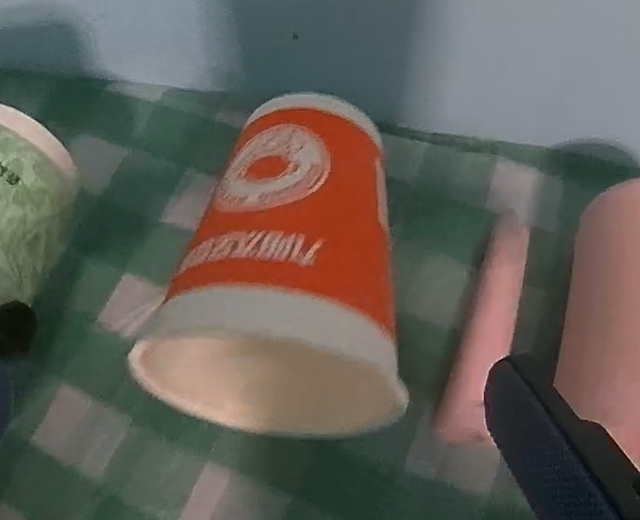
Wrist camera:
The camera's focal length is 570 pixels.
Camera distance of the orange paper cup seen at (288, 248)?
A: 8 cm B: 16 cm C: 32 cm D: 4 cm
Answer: B
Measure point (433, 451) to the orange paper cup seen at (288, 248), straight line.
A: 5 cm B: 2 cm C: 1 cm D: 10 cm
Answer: D
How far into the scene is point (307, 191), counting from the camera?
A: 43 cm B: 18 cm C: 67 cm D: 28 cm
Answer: B
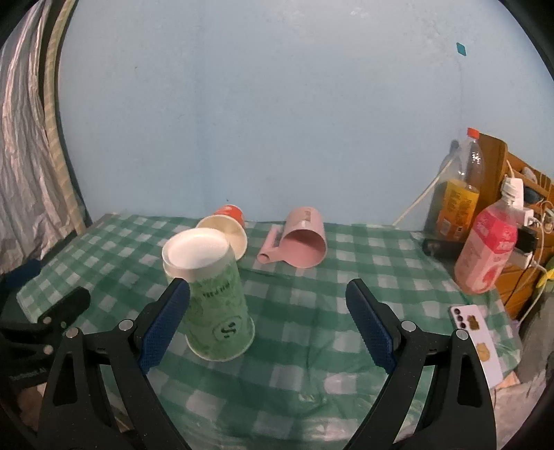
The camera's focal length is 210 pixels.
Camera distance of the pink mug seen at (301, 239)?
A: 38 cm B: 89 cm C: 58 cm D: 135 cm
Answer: A
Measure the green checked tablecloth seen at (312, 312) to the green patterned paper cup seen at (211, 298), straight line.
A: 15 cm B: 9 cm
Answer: A
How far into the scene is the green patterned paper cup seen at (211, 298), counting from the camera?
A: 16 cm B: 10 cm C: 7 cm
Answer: A
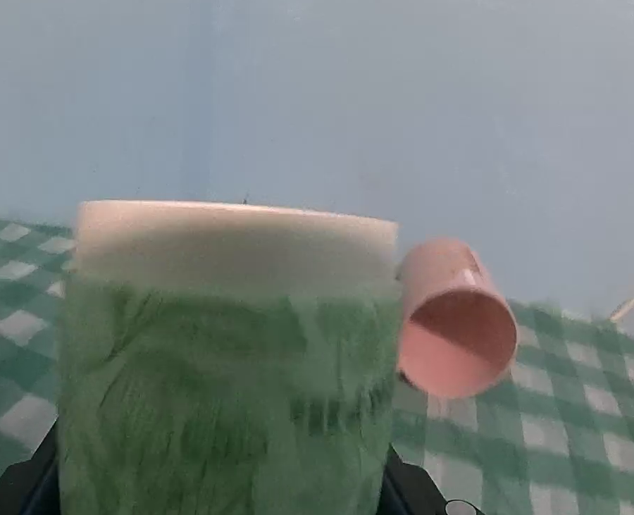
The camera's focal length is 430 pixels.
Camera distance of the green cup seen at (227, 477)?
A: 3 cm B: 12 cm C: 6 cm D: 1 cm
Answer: C
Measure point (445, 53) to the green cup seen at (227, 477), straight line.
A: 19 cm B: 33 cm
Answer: B
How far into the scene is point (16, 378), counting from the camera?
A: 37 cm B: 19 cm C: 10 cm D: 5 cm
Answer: B
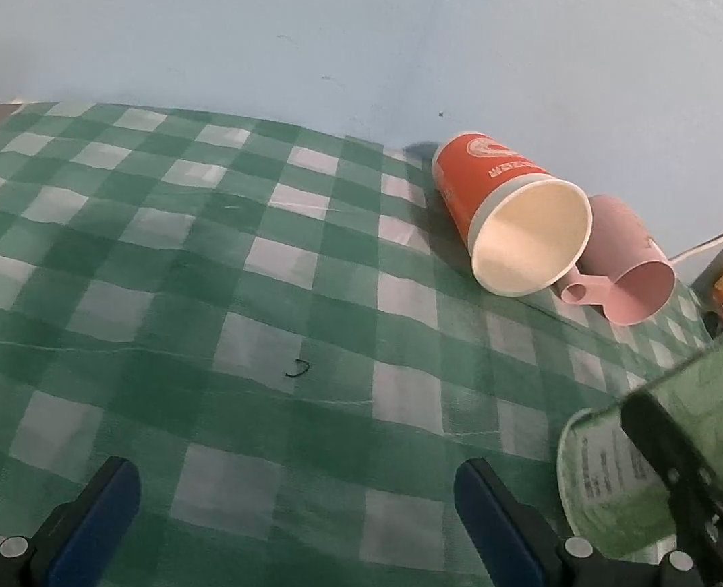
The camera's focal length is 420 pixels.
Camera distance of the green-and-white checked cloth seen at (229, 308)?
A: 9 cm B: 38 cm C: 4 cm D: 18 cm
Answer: D
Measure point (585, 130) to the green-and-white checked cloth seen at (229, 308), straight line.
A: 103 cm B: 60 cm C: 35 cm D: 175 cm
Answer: C
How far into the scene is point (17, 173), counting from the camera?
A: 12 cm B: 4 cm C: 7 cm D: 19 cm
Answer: D
